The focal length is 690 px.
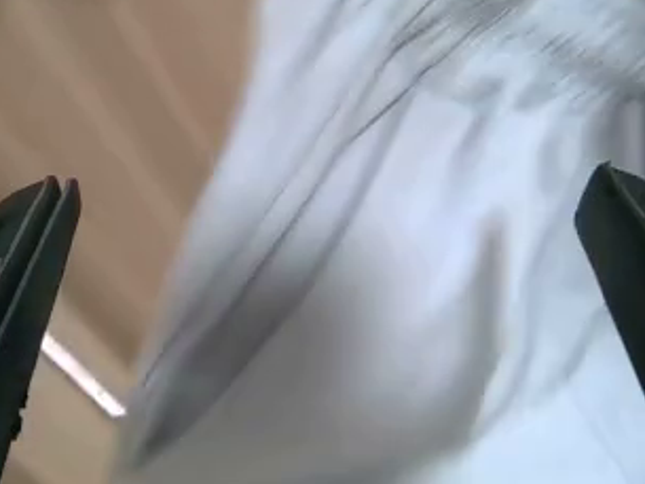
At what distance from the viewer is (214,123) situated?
764 mm

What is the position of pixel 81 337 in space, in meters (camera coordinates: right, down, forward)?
(-0.252, 0.099, 0.697)

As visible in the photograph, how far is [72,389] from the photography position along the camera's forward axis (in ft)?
2.40

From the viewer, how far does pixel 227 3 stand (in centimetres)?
69.9

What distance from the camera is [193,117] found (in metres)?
0.75

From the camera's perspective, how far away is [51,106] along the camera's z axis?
62.6 centimetres

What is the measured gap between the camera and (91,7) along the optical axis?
24.32 inches

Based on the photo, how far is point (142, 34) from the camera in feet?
2.19

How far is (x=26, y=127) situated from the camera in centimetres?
63.1

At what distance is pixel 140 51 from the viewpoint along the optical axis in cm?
67.3
